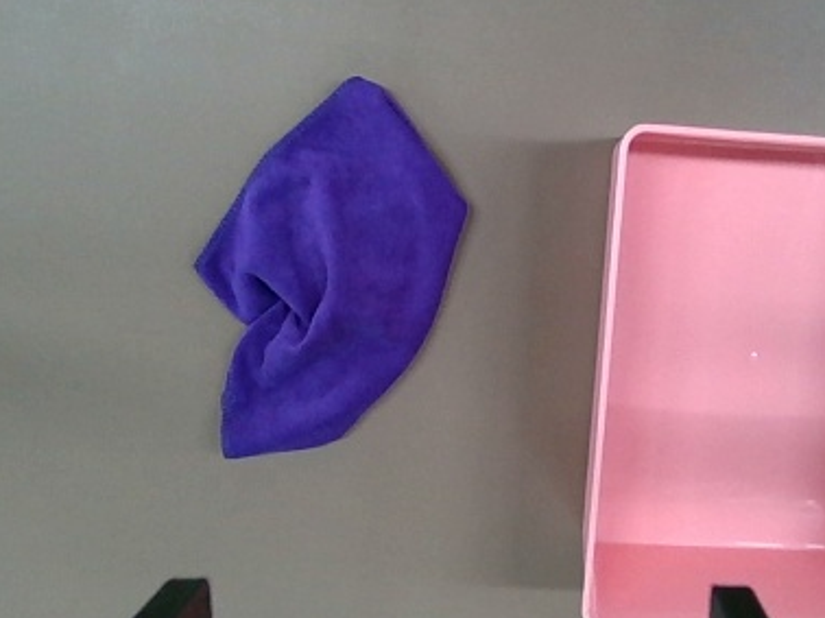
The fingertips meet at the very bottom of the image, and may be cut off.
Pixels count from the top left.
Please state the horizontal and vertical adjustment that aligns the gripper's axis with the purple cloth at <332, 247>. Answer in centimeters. 11.4 centimeters left, then 4.4 centimeters up.
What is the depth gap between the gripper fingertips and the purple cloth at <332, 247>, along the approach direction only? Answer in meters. 0.409 meters.
